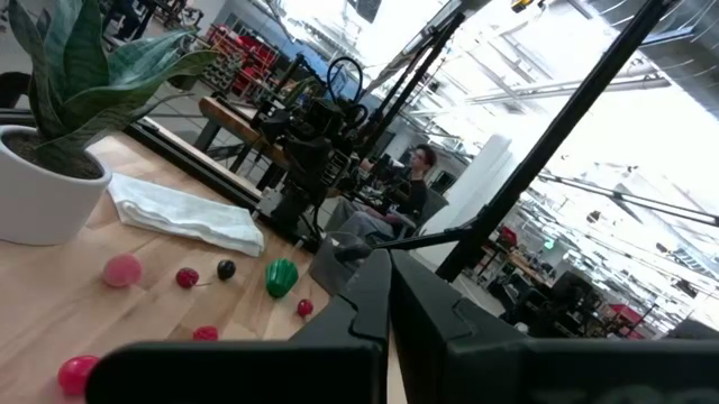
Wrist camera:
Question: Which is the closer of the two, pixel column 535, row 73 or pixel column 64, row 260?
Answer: pixel column 64, row 260

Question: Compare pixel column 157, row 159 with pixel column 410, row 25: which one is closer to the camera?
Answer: pixel column 157, row 159

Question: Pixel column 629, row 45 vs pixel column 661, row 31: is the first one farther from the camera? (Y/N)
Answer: N

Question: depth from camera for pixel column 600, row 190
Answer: approximately 4.59 m

